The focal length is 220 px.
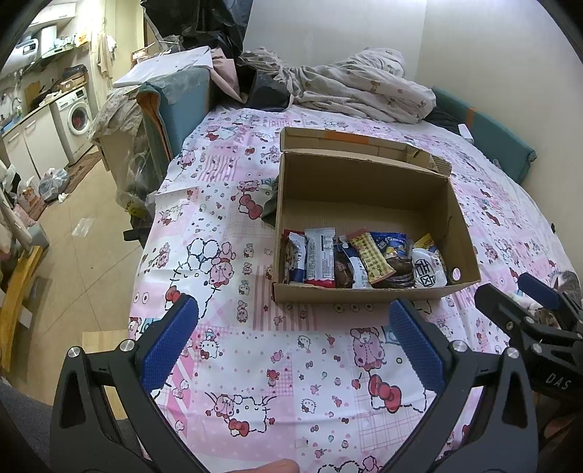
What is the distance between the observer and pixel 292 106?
3.077 ft

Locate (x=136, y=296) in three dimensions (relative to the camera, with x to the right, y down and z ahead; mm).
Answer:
(-244, 99, 279)

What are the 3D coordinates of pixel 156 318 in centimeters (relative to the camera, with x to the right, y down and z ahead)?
(-18.5, 11.6, 24.8)

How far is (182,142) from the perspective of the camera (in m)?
0.514

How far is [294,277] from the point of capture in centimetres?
28.7

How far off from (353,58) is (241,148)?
3.307 feet

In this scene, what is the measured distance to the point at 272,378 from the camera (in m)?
0.220

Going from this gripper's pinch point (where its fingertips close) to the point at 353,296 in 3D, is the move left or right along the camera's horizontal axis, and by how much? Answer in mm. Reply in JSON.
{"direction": "right", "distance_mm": 69}

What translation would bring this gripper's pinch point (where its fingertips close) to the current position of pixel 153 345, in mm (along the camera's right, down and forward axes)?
(-52, 8, -66)

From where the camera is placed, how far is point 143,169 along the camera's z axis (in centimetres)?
55.9

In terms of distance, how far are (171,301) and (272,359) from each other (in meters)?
0.158

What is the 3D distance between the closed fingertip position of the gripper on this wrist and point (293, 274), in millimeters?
160

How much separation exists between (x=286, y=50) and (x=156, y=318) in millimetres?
1651

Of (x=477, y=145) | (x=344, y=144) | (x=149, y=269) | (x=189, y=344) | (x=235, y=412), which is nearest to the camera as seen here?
(x=235, y=412)

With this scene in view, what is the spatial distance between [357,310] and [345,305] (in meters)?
0.018

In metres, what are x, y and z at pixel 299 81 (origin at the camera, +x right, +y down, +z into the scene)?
(0.036, -0.815, 1.007)

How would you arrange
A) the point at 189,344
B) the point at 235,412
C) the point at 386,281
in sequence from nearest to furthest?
the point at 235,412
the point at 189,344
the point at 386,281

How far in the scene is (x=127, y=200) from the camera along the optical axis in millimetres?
581

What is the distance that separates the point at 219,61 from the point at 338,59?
959 millimetres

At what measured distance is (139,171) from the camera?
555mm

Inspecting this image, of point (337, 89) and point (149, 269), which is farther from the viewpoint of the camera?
point (337, 89)

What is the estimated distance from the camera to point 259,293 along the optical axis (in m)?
0.297

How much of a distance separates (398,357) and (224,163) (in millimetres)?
534

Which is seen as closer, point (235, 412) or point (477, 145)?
point (235, 412)

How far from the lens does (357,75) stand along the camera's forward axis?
843mm

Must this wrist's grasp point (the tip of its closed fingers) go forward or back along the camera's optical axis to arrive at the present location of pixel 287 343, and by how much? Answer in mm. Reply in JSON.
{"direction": "forward", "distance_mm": 122}

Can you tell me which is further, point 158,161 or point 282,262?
point 158,161
